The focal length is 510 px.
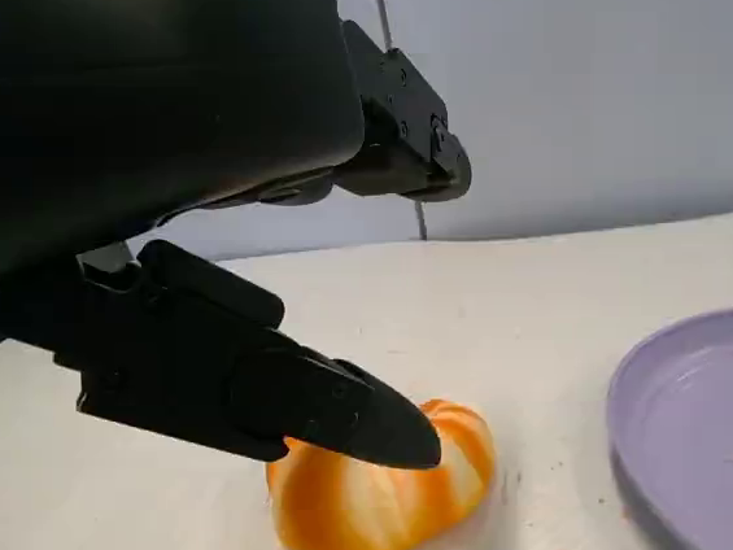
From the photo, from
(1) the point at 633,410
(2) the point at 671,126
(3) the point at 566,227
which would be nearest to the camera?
(1) the point at 633,410

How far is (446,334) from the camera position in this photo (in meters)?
0.389

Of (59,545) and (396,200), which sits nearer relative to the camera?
(59,545)

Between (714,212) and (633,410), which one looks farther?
(714,212)

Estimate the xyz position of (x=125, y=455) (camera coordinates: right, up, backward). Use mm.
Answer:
(-161, -121, -338)

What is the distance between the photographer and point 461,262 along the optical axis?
503 millimetres

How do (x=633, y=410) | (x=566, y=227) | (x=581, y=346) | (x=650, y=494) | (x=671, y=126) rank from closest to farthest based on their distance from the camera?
1. (x=650, y=494)
2. (x=633, y=410)
3. (x=581, y=346)
4. (x=671, y=126)
5. (x=566, y=227)

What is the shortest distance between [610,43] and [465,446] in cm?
37.1

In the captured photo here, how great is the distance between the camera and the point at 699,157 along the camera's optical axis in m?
0.456

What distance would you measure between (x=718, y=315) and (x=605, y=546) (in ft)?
0.487

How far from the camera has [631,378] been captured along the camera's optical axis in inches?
10.40

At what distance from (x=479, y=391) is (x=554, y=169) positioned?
0.873 feet

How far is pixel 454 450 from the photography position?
22.7 cm

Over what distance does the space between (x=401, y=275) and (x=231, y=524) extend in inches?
11.61

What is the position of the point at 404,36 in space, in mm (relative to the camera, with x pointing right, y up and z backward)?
(33, 211, -452)

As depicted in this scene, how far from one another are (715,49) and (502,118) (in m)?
0.174

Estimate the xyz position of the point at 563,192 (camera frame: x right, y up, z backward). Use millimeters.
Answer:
(192, 81, -498)

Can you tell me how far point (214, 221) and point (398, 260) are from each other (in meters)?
0.233

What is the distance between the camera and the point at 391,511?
0.211 metres

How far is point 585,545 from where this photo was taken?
0.209 meters

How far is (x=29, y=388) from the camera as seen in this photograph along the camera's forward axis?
0.467 m

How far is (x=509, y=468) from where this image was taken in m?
0.257

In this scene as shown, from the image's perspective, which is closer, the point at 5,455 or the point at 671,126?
the point at 5,455
